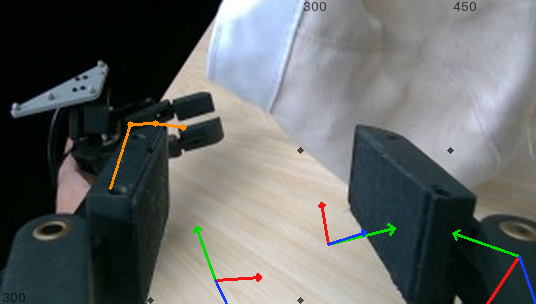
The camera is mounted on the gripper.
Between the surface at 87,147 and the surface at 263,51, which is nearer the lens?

surface at 263,51

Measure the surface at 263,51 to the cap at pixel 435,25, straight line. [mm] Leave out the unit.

64

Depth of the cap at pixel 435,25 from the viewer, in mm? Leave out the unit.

157

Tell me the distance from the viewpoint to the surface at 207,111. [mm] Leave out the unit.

417

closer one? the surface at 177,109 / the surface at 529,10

surface at 529,10

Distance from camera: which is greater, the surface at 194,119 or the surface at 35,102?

surface at 194,119

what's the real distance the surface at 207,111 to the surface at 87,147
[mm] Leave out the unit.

124

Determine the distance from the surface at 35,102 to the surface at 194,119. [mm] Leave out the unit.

230

